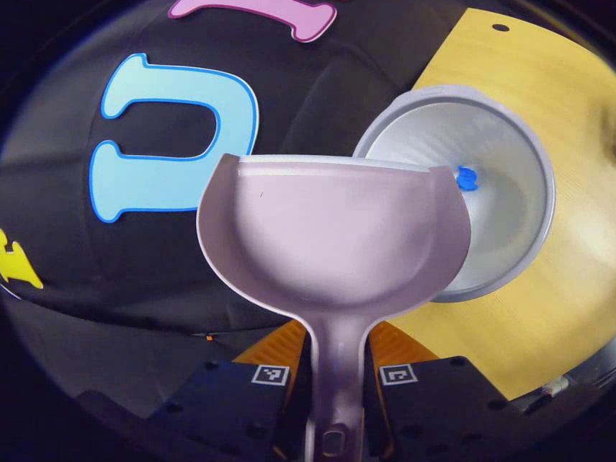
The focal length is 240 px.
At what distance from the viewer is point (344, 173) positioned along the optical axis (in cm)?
16.1

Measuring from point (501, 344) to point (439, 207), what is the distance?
297 mm

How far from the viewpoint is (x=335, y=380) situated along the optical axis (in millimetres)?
92

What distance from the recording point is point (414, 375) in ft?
0.200

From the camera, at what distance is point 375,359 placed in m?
0.082

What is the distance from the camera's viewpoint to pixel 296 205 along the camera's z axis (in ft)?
0.531

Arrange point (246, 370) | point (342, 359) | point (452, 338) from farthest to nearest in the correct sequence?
point (452, 338) > point (342, 359) > point (246, 370)

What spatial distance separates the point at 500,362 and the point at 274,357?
37.1 centimetres

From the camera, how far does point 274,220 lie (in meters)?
0.161

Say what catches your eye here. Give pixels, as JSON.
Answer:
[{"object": "white garbage bin", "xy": [506, 206]}]

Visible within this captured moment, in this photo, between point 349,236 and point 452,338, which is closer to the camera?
point 349,236

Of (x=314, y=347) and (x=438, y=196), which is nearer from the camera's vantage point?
(x=314, y=347)

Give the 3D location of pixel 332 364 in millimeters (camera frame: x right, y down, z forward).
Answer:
(10, 76, 97)

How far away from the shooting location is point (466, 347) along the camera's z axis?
0.265 metres

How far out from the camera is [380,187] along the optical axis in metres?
0.159

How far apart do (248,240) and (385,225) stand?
9.7 centimetres

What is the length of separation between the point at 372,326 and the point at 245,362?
66 mm

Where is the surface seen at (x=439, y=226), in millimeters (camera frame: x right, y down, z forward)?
(94, -4, 146)
